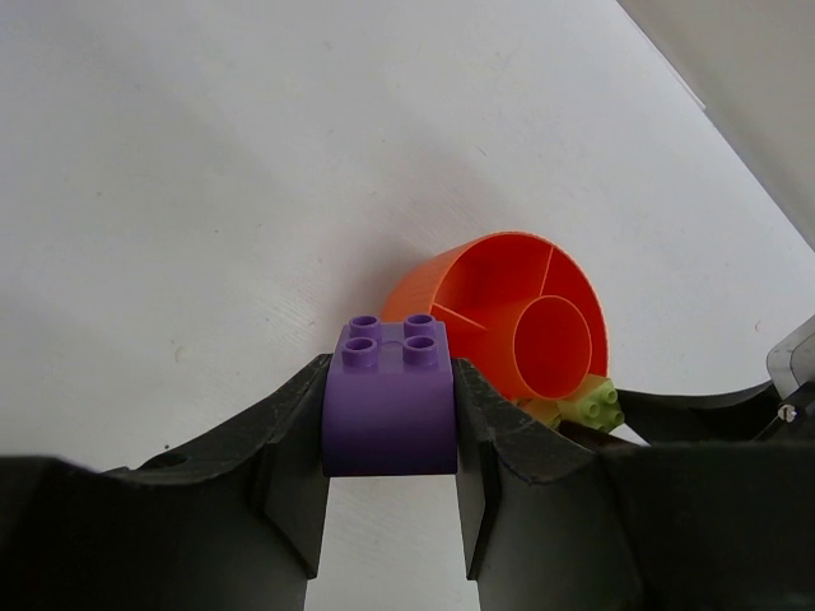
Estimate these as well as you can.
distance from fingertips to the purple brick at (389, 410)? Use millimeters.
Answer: That's about 33 mm.
